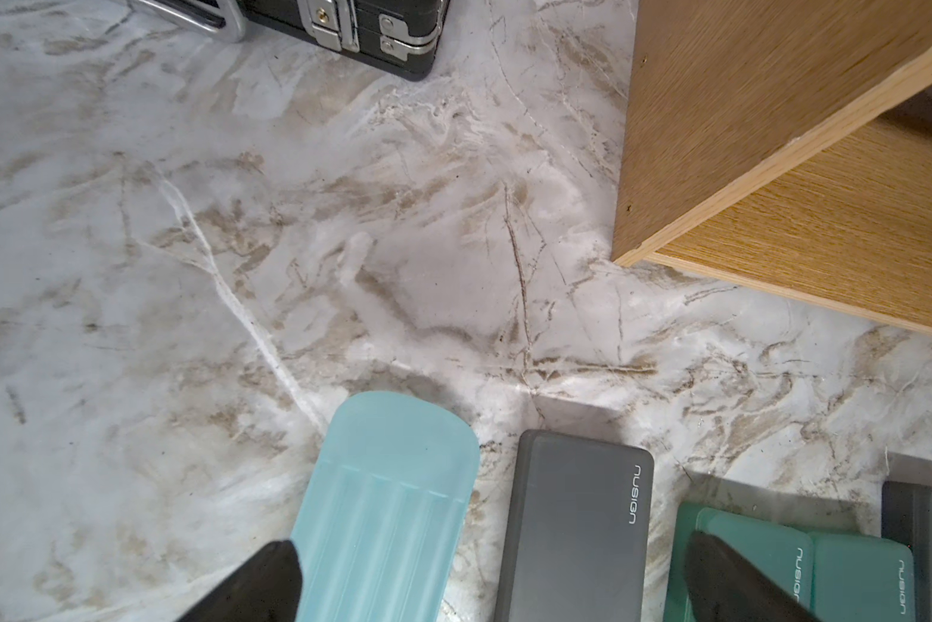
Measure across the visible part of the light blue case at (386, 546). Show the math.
True size ~ 7.4 cm
Edge pixels: (296, 521), (451, 564)
Size in pixels = sqrt((451 - 296)**2 + (564 - 521)**2) = 161 px
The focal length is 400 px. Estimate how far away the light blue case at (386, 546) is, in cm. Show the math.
Distance from the camera = focal length * true size / size in pixels = 400 * 7.4 / 161 = 18.4 cm
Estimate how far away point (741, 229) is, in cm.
24.4
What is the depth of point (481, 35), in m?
0.251
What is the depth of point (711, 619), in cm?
8.4
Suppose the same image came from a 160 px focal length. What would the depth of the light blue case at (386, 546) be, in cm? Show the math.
Distance from the camera = focal length * true size / size in pixels = 160 * 7.4 / 161 = 7.4 cm
